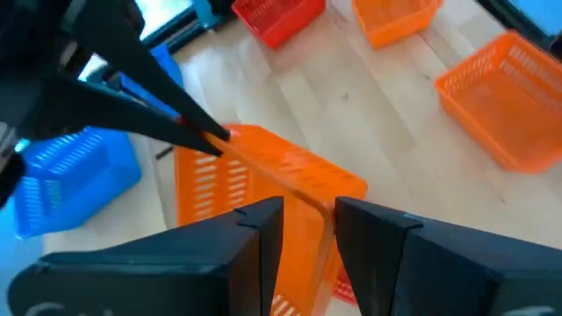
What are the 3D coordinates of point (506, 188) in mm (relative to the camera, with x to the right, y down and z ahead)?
(280, 34, 353)

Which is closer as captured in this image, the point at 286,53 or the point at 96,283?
the point at 96,283

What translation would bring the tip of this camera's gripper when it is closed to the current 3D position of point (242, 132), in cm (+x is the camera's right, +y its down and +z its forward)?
(-3.4, -3.6, 5.9)

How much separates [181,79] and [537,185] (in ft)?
2.097

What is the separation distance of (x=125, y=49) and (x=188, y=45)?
1.978 feet

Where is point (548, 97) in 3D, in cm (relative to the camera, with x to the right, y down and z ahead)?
(33.7, -8.1, 35.8)

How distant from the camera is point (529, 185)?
345 mm

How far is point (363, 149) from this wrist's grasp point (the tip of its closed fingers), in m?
0.346

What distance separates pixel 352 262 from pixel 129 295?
67mm

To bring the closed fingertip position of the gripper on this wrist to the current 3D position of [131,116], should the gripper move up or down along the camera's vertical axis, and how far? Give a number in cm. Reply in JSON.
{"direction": "up", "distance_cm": 4.0}

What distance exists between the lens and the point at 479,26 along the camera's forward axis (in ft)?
1.405

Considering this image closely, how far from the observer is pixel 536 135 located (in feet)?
1.164

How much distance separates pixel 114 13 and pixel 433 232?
14.3 cm

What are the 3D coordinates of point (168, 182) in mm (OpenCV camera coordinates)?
(-150, 27, 369)

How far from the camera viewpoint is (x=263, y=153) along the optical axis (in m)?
0.146

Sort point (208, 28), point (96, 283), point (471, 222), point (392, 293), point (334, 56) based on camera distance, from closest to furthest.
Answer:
1. point (96, 283)
2. point (392, 293)
3. point (471, 222)
4. point (334, 56)
5. point (208, 28)

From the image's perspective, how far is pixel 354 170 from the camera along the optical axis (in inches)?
16.91

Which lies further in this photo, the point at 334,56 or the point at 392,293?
the point at 334,56

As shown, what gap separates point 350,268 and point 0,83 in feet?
0.500

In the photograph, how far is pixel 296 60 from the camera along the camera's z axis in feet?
1.758

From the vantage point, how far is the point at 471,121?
1.184ft

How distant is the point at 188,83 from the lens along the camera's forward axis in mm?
623

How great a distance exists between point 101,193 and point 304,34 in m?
0.438

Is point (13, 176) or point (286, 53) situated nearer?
point (13, 176)

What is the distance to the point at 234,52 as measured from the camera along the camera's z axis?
0.603m

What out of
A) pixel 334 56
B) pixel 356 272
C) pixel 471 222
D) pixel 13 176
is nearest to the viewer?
pixel 356 272

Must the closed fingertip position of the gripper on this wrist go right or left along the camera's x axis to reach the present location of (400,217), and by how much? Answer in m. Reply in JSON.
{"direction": "right", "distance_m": 0.019}
